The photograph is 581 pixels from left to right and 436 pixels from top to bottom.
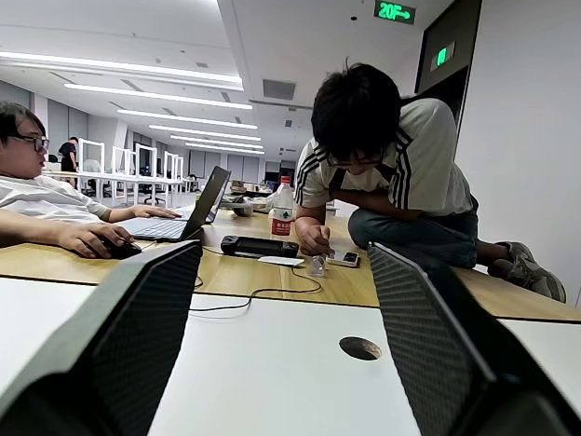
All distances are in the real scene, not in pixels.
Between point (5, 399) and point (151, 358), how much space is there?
0.100 feet

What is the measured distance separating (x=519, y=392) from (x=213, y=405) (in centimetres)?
24.1

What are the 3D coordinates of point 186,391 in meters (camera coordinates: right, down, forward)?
(-0.089, 0.150, 0.235)

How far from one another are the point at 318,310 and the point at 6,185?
0.98 m

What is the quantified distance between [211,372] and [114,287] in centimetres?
23.9

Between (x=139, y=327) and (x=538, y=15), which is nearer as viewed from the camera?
(x=139, y=327)

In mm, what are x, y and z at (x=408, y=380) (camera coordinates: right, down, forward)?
(32, 44, 74)

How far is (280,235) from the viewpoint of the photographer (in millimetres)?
904

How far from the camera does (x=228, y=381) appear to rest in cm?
25.2

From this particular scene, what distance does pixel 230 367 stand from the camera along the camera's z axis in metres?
0.27

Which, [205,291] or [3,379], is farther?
[205,291]

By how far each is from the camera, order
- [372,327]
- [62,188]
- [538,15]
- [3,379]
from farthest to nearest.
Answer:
[538,15], [62,188], [372,327], [3,379]

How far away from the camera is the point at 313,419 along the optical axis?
0.22 meters

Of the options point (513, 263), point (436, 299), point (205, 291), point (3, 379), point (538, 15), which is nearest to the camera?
point (436, 299)

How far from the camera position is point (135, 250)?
1.953 ft

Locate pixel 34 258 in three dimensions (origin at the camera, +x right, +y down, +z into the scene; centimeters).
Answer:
(-46.9, 7.5, 51.2)

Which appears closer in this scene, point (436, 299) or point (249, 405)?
point (436, 299)

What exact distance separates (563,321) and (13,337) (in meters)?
0.81

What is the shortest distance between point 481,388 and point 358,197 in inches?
37.65

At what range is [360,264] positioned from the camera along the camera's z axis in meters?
0.76

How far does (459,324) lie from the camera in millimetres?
54

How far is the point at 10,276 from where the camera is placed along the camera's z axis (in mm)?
424

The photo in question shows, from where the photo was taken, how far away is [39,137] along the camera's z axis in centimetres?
88.6
